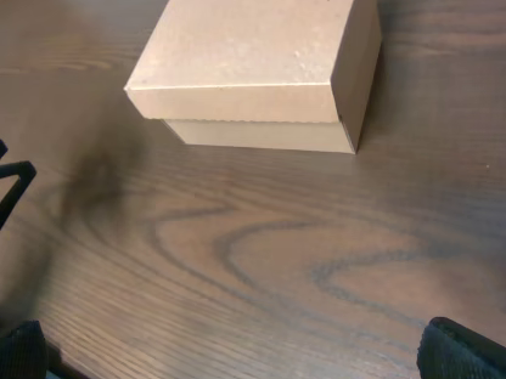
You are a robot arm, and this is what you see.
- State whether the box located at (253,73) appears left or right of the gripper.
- right
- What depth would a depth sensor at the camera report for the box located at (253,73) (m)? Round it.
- 0.30 m
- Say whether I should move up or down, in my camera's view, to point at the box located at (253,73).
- up
